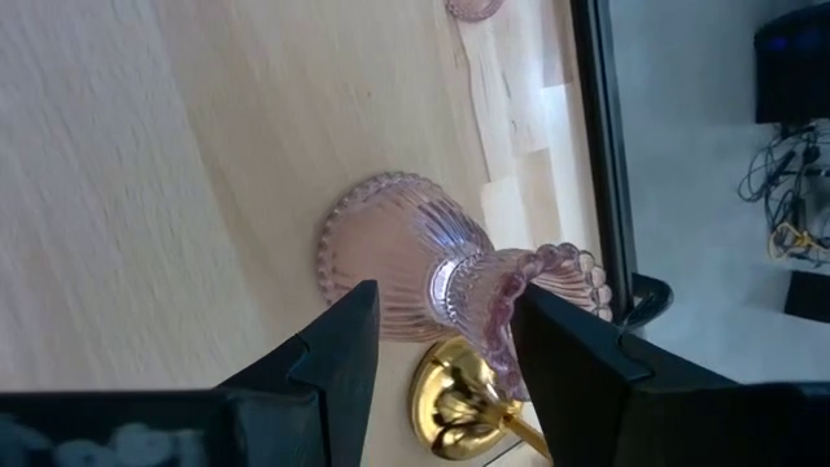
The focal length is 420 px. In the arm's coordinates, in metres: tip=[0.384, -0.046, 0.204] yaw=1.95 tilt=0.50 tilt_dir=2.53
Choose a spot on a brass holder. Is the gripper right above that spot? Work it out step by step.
Brass holder: at (462, 415)
Going straight down, the gripper lands at: (453, 304)
Error right in the picture ~ 0.040 m
Error up in the picture ~ -0.070 m
Picture right, in the arm's axes = (cos(yaw), sin(yaw)) = (cos(1.95), sin(1.95)) = (-0.370, 0.929)
Picture up, in the arm's axes = (-sin(yaw), cos(yaw)) = (-0.929, -0.370)
Move = error right * picture right + error up * picture up = 0.040 * (-0.370, 0.929) + (-0.070) * (-0.929, -0.370) = (0.050, 0.063) m
Goal = tip + move = (0.384, -0.046) + (0.050, 0.063) = (0.434, 0.017) m
Distance to move = sqrt(0.050**2 + 0.063**2) = 0.080 m
Lined up (within 0.02 m)? 0.080 >= 0.02, so no
